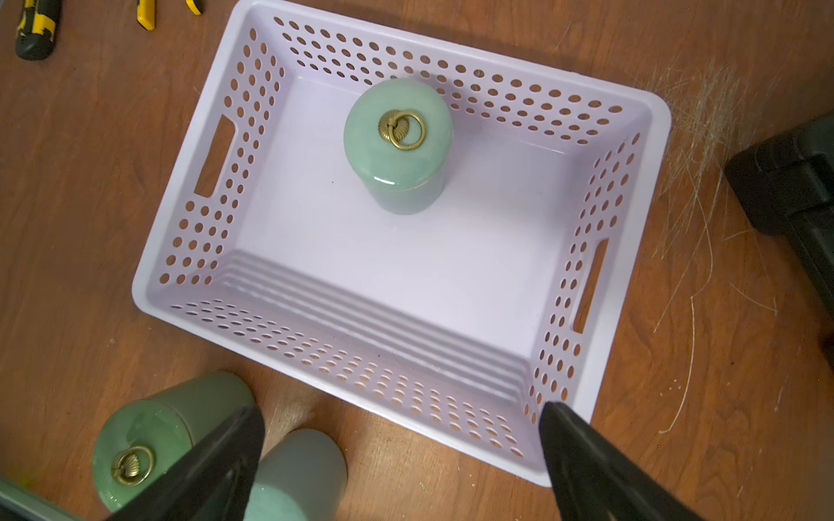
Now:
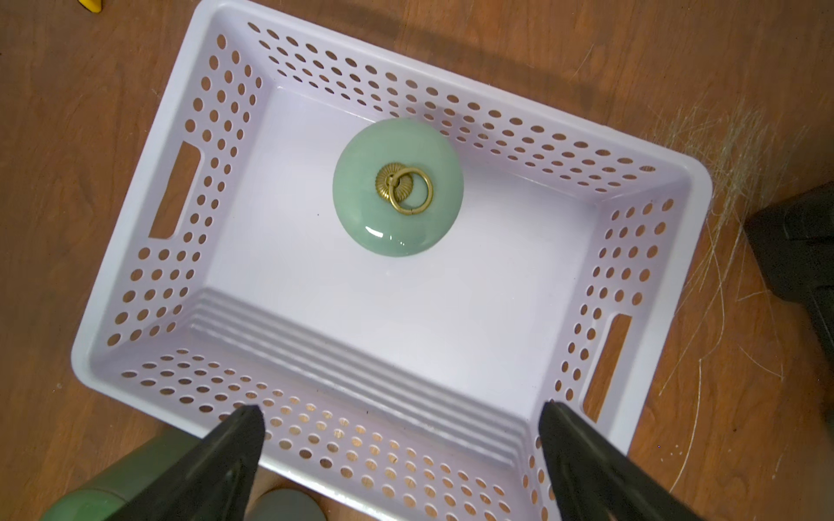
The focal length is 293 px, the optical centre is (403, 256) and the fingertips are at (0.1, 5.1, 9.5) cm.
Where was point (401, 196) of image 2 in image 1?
[399, 136]
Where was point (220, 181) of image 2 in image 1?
[250, 154]
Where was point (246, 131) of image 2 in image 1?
[272, 113]
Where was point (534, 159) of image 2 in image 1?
[519, 117]
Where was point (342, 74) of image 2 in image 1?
[350, 55]
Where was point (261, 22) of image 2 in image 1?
[284, 15]
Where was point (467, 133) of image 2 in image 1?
[459, 99]
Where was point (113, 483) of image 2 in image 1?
[164, 400]
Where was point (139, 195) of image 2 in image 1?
[187, 156]
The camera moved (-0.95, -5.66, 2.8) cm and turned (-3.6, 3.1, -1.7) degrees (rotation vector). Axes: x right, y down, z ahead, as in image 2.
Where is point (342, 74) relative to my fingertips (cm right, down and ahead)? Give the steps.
Same point in image 1: (350, 55)
Lens distortion: small, but non-square pixels can throw off triangulation
Depth ≈ 21.7 cm
Right of the camera ≈ -4.5 cm
Down from the camera ≈ -12.6 cm
Offset = (right, down, depth) − fingertips = (-4.5, -12.6, 21.7) − (0.1, 5.1, 9.5) = (-4.6, -17.7, 12.2) cm
If I closed now, would that point be between the fingertips? no
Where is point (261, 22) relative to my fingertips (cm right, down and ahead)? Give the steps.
Same point in image 1: (284, 15)
Lens distortion: small, but non-square pixels can throw off triangulation
Depth ≈ 19.6 cm
Right of the camera ≈ -9.5 cm
Down from the camera ≈ -14.6 cm
Offset = (right, down, depth) − fingertips = (-9.5, -14.6, 19.6) − (0.1, 5.1, 9.5) = (-9.6, -19.7, 10.1) cm
If I closed now, would that point be between the fingertips? no
